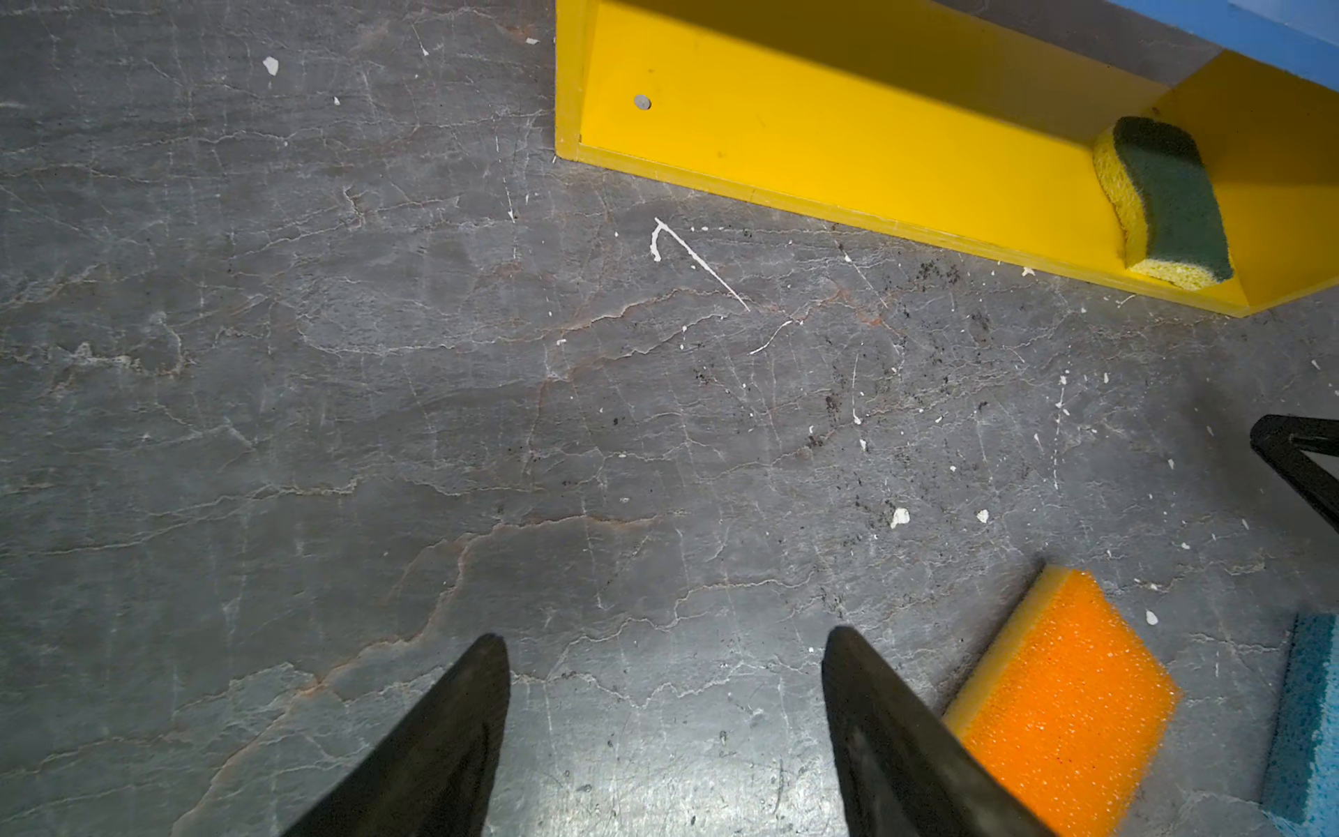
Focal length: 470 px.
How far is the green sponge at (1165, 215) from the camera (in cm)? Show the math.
True size ≈ 12.2 cm
Edge pixels: (1134, 117), (1189, 289)
Apparent size = sqrt((1189 - 1134)^2 + (289 - 117)^2) = 181 px
Distance from the camera = focal length * true size / apparent size = 470 * 12.2 / 181 = 31.7 cm
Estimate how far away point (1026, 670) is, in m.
0.212
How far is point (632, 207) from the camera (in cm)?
25.7
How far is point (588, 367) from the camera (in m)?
0.225
